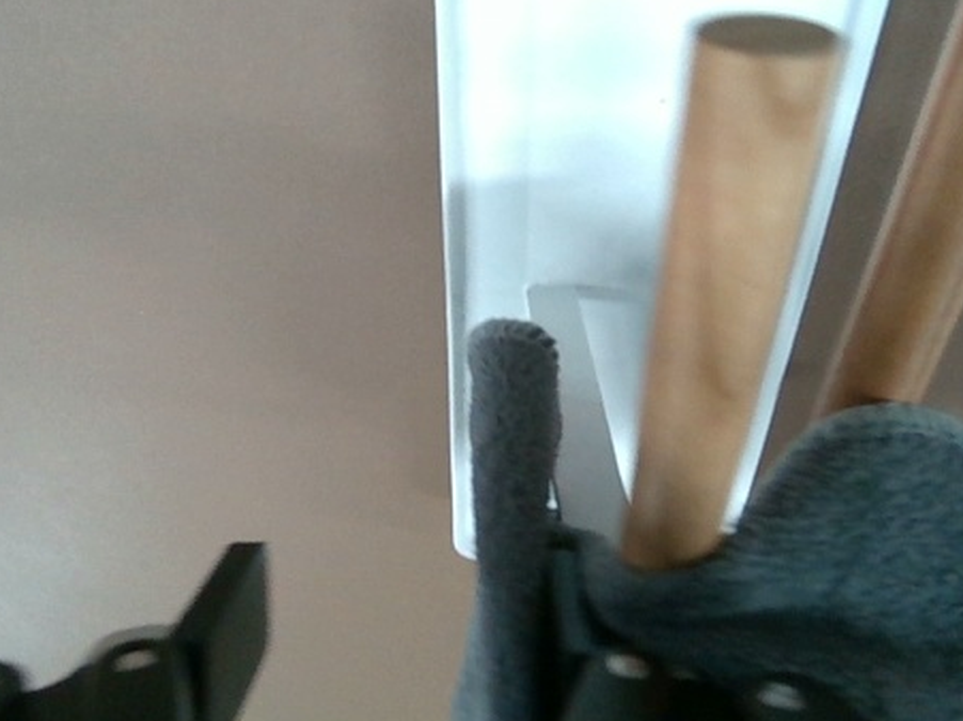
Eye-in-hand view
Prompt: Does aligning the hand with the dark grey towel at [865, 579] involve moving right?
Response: Yes.

